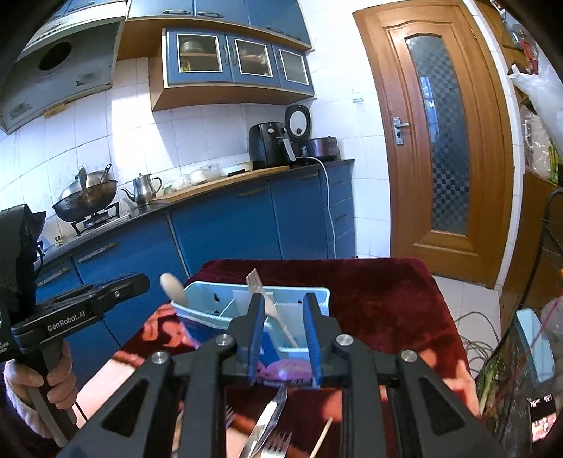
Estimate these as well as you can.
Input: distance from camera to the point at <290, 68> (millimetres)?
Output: 1115 mm.
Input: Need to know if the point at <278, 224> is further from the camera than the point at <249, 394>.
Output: Yes.
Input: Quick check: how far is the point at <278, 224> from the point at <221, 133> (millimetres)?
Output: 752 mm.
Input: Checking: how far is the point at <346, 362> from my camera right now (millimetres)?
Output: 69 mm.
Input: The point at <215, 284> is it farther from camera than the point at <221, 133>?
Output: No.
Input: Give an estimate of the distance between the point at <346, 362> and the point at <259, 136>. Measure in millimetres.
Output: 1257 mm.
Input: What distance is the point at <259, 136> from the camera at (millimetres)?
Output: 1126 mm.
